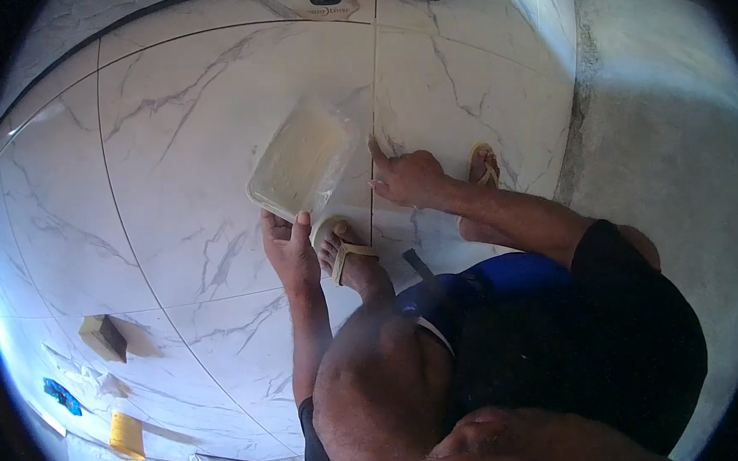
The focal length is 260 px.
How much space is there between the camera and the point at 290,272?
13.64 inches

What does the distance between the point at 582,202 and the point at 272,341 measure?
1054mm

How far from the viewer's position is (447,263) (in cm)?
66.6

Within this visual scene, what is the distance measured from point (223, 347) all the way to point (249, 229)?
0.34 metres

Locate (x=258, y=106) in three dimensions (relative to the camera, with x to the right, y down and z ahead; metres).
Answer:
(-0.171, -0.189, 0.336)

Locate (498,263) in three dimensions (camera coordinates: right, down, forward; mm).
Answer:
(271, 71, 489)

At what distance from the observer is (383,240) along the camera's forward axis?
545 mm

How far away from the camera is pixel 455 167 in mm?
540

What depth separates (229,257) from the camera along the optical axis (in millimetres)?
432

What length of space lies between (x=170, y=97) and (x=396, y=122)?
39.7cm

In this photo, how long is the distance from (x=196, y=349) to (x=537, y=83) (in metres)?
1.14

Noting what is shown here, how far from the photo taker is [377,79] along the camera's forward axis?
1.270 ft

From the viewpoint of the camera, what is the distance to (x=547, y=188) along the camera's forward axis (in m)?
0.74

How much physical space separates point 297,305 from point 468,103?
511 millimetres

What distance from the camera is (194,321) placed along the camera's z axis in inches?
18.03

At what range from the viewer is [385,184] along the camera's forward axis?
43.4 cm

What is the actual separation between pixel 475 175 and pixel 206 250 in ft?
1.91

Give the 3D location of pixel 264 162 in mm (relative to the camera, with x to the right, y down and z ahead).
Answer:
(-151, -97, 342)
